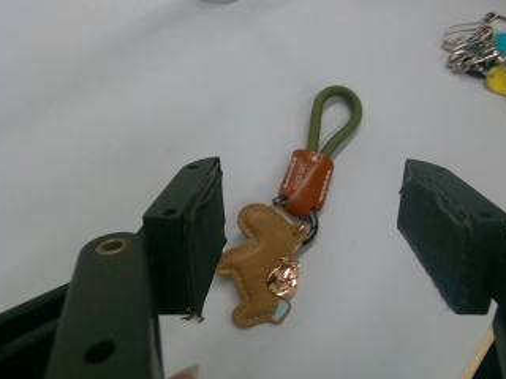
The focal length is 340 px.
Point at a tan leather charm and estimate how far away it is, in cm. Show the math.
Pixel: (275, 234)
Edges: (244, 325), (272, 205)
Size in the image = √((272 − 244)² + (325 − 205)²) = 123 px
True size ≈ 5.8 cm
Distance from the camera = focal length × true size ÷ size in the image = 340 × 5.8 ÷ 123 = 16.0 cm
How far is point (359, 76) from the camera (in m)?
0.254
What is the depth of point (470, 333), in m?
0.174
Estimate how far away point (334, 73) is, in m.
0.251
